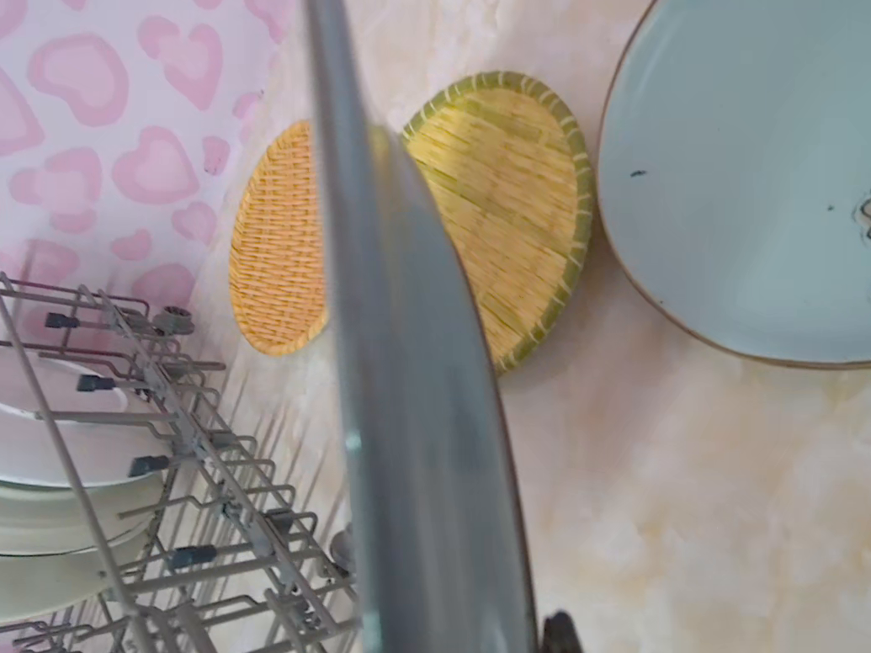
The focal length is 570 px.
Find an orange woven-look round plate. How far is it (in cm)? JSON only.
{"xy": [275, 251], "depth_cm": 48.0}
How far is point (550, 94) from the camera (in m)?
0.306
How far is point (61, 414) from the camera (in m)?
0.390
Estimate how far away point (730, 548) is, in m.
0.243
